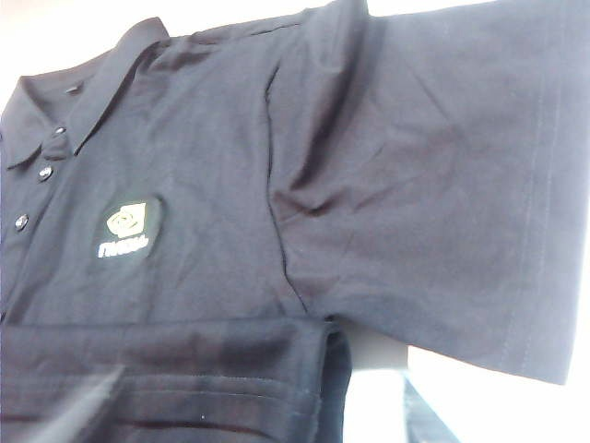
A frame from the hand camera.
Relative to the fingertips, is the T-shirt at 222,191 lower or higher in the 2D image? In the 2D image, the T-shirt at 222,191 appears higher than the fingertips.
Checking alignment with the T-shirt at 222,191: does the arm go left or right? It's left for the T-shirt at 222,191.
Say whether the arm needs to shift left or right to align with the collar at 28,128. The answer is left.
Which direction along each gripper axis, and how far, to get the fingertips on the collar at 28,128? Using the gripper's own axes, the move from the fingertips to the collar at 28,128 is 23.6 cm to the left, 4.3 cm down and 28.9 cm forward.
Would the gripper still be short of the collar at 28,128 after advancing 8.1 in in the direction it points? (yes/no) yes
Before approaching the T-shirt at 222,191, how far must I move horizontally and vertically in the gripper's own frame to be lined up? The gripper should go 3.8 cm to the left and 2.7 cm down.
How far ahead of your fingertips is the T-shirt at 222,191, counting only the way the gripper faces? Approximately 14.5 cm.
